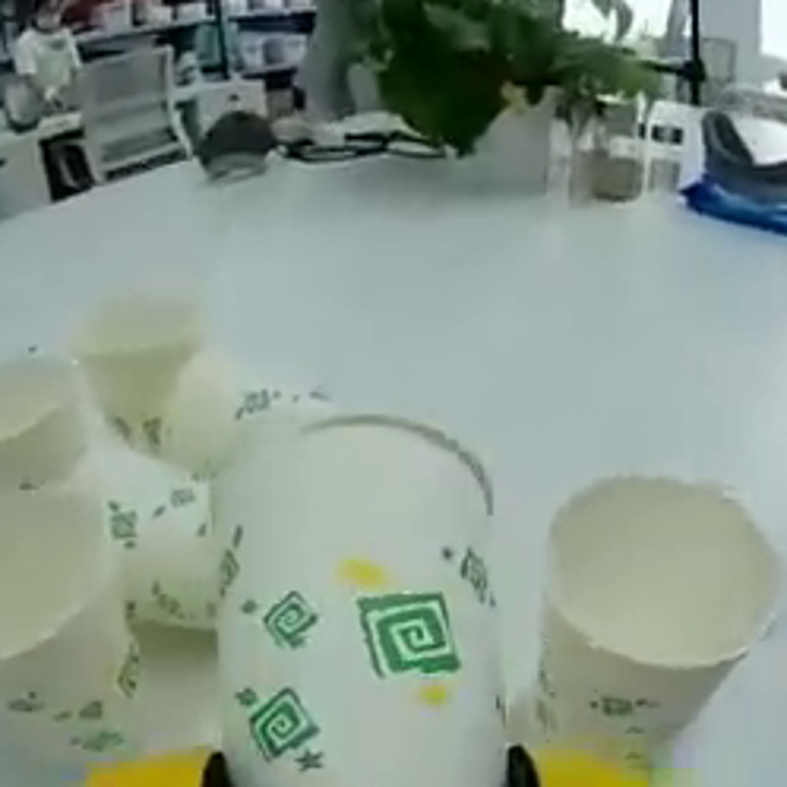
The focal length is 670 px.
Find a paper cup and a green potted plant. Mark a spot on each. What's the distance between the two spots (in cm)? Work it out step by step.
Paper cup: at (361, 614), depth ≈ 10.8 cm
Green potted plant: at (459, 45), depth ≈ 63.0 cm
Difference across the image ≈ 46.8 cm
Depth difference = 63.0 - 10.8 = 52.2 cm
Straight-line distance = √(difference across the image² + depth difference²) = √(46.8² + 52.2²) = 70.1 cm
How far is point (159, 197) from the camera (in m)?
0.915
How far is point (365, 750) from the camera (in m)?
0.094
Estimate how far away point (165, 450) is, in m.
0.300
